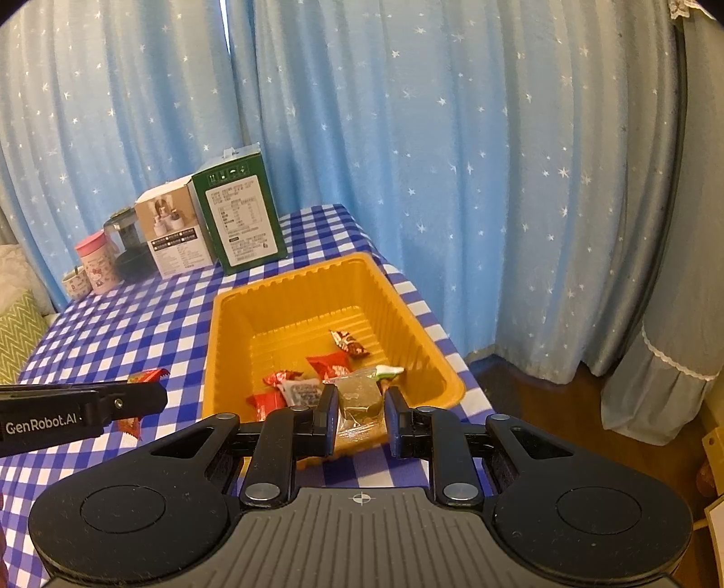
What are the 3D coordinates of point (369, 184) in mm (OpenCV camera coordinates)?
(21, -341, 854)

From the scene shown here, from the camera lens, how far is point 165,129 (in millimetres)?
743

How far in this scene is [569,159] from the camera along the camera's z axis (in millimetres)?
703

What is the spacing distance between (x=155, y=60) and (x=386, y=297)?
37.11 inches

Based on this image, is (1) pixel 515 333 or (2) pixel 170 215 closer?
(2) pixel 170 215

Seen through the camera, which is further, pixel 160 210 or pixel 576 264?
pixel 576 264

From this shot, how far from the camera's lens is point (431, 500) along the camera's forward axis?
0.06m

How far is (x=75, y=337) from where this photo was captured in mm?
519

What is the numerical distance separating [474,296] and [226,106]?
0.94 metres

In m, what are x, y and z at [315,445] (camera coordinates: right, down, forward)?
(-0.013, 0.037, 0.090)

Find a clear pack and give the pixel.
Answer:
(301, 391)

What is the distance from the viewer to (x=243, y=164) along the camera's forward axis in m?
0.50

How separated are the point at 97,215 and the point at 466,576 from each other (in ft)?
4.32

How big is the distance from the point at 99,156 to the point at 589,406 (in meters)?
1.93

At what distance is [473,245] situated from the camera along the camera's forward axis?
0.97 meters

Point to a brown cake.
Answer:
(360, 398)

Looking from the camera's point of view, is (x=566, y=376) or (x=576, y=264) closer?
(x=576, y=264)

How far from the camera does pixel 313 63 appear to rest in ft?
2.17

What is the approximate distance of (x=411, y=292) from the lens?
0.47m
